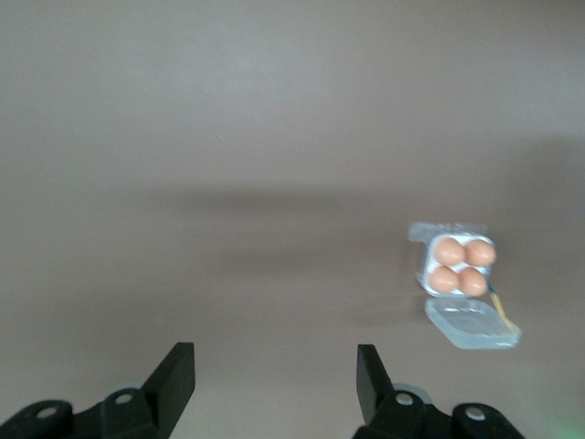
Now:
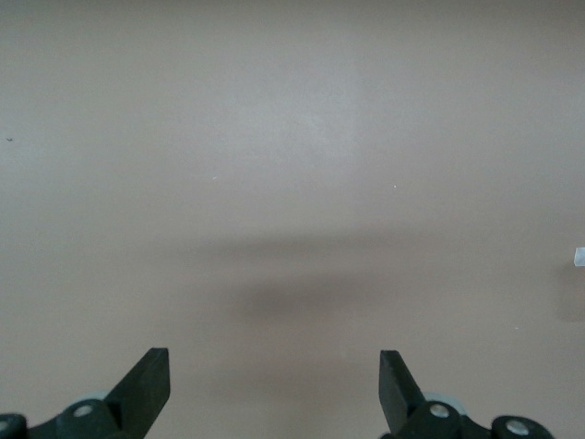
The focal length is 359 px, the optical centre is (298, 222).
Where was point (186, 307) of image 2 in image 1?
out of view
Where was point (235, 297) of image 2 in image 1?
[33, 254]
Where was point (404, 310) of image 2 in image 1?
[232, 277]
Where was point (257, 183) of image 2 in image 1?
[54, 120]
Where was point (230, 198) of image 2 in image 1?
[18, 135]
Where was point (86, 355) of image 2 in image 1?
out of view
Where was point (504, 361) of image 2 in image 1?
[335, 332]
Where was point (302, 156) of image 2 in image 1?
[110, 93]
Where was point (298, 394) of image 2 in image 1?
[115, 361]
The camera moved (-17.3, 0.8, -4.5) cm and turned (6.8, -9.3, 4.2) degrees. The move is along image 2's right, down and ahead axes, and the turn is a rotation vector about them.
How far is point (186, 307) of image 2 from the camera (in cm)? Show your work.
Same point in image 1: out of view, so can't triangulate
Estimated depth ≈ 57.4 cm
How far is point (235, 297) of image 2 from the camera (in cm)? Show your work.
Same point in image 1: (33, 254)
Lens distortion: small
Corrected for the turn = (33, 254) rotated by (-6.8, 9.3, -4.2) degrees = (114, 308)
Parallax in x = 114 - 235 = -121 px
Pixels from centre = 114 - 298 = -184 px
Depth = (focal length * move right - pixels from centre * move ahead) / parallax = (359 * (-17.3) - (-184) * (-4.5)) / (-121) = (-6210.7 - 828) / (-121) = -7038.7 / (-121) = 58.2 cm
